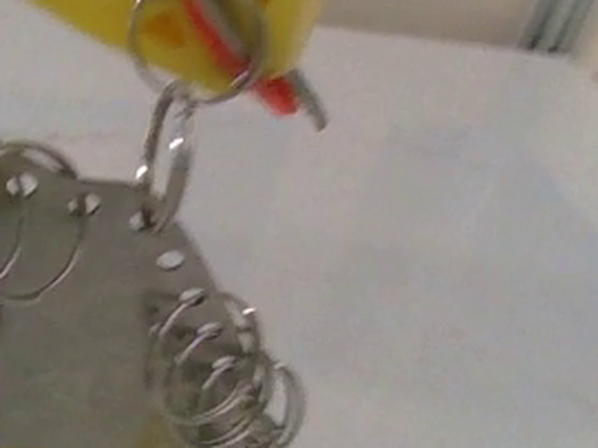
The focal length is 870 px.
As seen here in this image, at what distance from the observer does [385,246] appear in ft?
1.551

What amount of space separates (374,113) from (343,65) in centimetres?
7.4

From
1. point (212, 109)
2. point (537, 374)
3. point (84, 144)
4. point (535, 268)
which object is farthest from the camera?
point (212, 109)

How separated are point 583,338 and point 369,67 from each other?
297 millimetres

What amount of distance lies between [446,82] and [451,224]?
216 mm

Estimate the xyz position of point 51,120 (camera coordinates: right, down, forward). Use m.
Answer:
(-0.139, -0.058, 0.477)

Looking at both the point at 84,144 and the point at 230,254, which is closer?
the point at 230,254

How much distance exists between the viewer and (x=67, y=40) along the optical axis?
56.3 cm

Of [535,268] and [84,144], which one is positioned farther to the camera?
[535,268]

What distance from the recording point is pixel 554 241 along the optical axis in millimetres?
530

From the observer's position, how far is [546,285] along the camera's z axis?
48.7cm

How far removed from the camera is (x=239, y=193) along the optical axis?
47.3cm

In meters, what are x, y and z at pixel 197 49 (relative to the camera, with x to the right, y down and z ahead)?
(-0.014, -0.024, 0.117)

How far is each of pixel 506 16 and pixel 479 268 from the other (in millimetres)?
463

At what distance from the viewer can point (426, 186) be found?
541mm

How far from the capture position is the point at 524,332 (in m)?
0.446

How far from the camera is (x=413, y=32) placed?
2.773ft

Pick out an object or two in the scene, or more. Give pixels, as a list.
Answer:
- keyring [95,316]
